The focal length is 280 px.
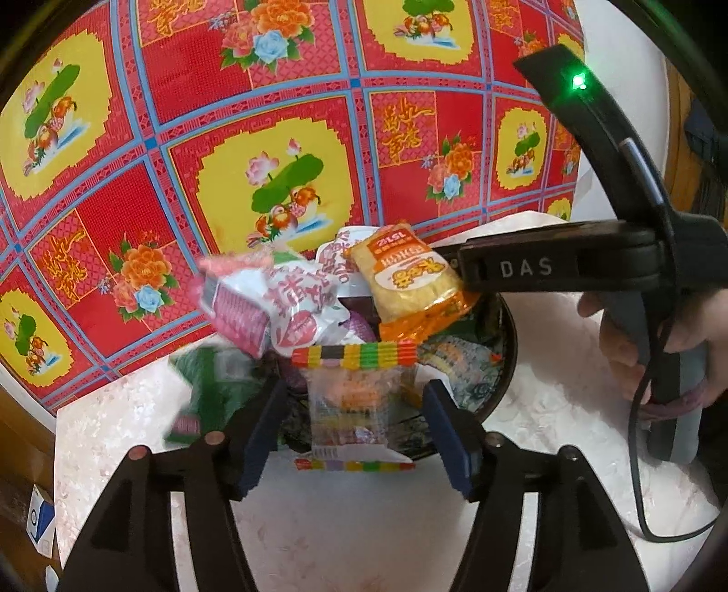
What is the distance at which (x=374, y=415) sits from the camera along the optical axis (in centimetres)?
9.7

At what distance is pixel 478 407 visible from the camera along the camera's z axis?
0.387 feet

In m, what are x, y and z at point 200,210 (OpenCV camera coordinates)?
(-0.106, -0.070, 0.165)

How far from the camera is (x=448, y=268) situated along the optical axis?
118 mm

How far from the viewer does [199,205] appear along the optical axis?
163 millimetres

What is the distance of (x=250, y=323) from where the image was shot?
0.118 meters

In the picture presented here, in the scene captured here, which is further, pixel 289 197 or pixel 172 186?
pixel 289 197

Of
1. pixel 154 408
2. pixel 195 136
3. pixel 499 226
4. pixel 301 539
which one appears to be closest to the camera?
pixel 301 539

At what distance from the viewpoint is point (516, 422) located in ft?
0.399

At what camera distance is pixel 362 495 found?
0.110m

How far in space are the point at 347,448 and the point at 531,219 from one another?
0.316 metres

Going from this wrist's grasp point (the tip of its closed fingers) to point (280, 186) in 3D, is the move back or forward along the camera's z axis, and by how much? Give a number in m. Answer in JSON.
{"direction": "forward", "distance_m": 0.052}

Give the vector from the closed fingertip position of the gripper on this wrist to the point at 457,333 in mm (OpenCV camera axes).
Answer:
(54, -23, 4)

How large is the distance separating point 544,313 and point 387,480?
0.157m

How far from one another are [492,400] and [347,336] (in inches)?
3.04

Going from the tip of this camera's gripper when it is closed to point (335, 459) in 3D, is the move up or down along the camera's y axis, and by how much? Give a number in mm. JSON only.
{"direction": "down", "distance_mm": 24}

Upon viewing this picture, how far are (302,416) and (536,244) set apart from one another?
0.411ft

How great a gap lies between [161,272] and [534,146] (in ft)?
1.402

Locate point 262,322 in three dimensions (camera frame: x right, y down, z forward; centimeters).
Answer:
(-4.0, 0.6, 11.9)

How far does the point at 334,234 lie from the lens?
227mm

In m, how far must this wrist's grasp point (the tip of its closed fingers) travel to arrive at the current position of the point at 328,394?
0.029

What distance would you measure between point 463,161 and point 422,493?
0.904 feet

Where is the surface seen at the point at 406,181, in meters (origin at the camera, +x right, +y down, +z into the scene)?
(0.048, -0.114, 0.223)

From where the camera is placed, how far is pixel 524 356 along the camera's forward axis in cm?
14.9

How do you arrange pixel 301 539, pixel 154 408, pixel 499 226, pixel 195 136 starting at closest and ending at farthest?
pixel 301 539 < pixel 195 136 < pixel 154 408 < pixel 499 226

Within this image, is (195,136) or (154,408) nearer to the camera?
(195,136)
